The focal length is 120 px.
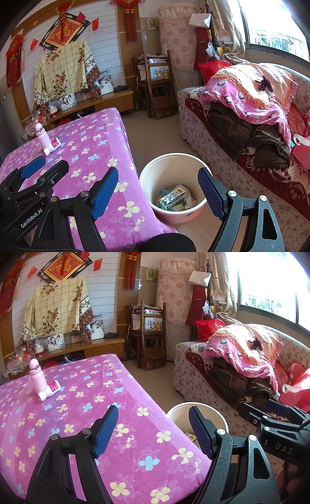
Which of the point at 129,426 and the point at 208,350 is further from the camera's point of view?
the point at 208,350

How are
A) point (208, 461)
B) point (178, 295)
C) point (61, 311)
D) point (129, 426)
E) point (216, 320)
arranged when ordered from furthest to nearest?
point (178, 295) > point (61, 311) > point (216, 320) > point (129, 426) > point (208, 461)

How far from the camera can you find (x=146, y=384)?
1.305 metres

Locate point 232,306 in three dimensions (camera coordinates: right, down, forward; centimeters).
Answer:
(103.8, -95.3, 109.8)

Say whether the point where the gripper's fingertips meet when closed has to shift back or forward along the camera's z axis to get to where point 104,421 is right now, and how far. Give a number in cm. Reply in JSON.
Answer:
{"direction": "back", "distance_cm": 4.1}

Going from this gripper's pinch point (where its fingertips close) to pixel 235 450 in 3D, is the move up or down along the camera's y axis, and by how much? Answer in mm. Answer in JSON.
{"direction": "down", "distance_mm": 18}

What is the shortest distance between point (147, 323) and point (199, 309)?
0.683m

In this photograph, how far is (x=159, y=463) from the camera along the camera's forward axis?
0.700ft

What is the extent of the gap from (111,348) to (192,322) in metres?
1.119

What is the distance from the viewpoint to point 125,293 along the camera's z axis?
56.92 inches

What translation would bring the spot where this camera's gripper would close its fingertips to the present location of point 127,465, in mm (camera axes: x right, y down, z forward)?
(-56, 151, 72)

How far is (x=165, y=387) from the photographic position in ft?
4.124

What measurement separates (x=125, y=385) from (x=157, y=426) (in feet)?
0.755

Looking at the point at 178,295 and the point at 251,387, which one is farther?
the point at 178,295

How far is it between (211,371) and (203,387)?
0.178 meters

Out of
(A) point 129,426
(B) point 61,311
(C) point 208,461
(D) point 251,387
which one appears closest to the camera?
(C) point 208,461

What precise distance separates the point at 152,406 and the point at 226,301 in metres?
1.585

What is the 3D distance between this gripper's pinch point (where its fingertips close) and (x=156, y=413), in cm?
22.9

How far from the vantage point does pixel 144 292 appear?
1592 mm

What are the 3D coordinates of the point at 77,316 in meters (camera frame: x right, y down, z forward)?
(-0.920, -0.757, 1.089)

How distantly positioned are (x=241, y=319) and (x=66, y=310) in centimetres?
224.9

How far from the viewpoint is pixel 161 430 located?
29.5 centimetres

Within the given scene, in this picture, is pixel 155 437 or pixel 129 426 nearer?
pixel 155 437

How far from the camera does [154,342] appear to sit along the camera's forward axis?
66.46 inches

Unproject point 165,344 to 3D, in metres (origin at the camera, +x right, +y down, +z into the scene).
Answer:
(0.169, -0.476, 1.603)

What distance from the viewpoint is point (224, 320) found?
3.409ft

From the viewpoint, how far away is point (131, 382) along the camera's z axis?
0.495 meters
